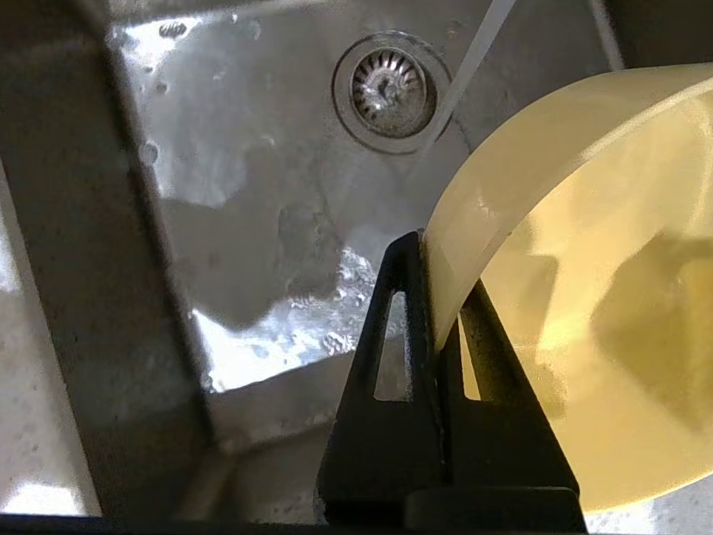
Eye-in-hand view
### Say the depth of the pale yellow bowl near <648, 245>. No need to be exact. Don't use digits.
Sixteen centimetres

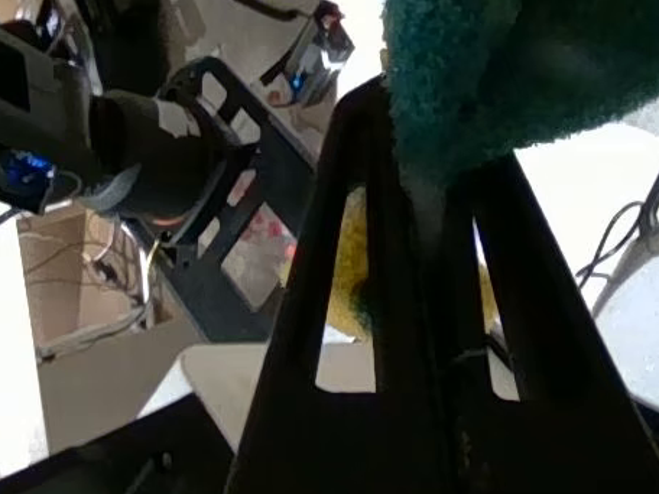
### Say the depth of the spot at <182, 12>. No need to be exact. Don't use digits.
Two hundred thirty-three centimetres

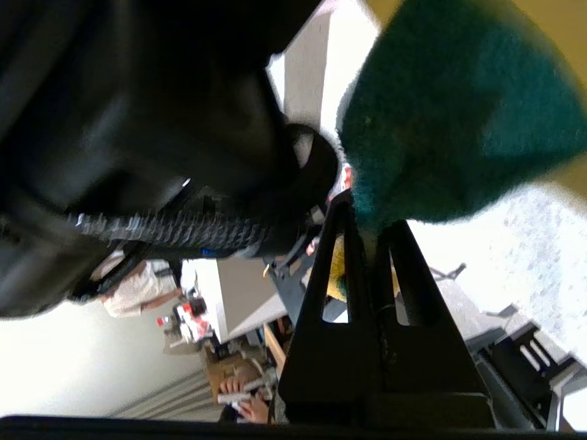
### Say the depth of the spot at <150, 281>. No need to be exact. Don't use digits.
Three hundred two centimetres

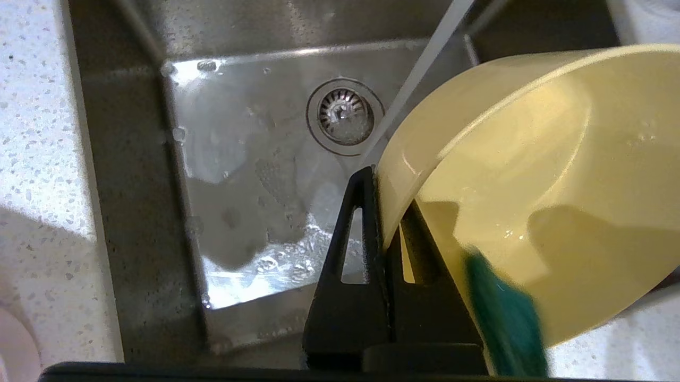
### Say the depth of the round drain strainer near <344, 115>. No need to be exact. Don't use digits.
Fifty-one centimetres

